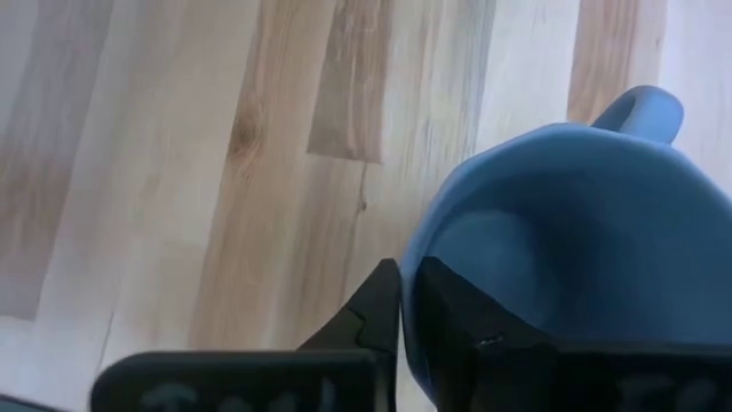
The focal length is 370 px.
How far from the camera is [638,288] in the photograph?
115mm

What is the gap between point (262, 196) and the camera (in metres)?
0.198

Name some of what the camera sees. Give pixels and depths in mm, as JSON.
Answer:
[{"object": "blue-grey mug", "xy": [561, 245], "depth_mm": 143}]

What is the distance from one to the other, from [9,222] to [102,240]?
0.187ft

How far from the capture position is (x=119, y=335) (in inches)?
7.71

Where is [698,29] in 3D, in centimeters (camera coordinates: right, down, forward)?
(17.0, -9.2, 18.9)

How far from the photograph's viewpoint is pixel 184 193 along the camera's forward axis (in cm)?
20.1

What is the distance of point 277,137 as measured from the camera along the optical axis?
0.657ft

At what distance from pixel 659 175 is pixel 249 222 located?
0.564 feet

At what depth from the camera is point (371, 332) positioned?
0.208 feet

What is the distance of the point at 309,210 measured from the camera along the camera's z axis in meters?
0.195

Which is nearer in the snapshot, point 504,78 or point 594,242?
point 594,242

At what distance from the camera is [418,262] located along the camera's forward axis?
0.314ft

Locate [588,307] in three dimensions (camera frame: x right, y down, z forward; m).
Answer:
(0.082, 0.037, 0.135)

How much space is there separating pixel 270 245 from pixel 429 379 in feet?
0.405

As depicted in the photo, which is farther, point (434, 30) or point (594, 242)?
point (434, 30)

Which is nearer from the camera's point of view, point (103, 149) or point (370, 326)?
point (370, 326)

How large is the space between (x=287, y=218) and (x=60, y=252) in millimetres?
130
